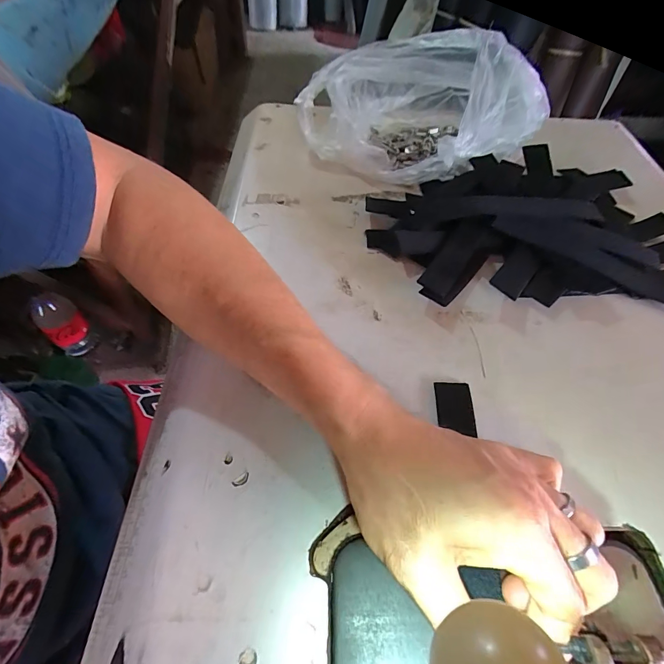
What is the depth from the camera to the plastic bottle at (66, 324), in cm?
98.0
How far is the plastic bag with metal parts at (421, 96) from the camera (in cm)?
37.5
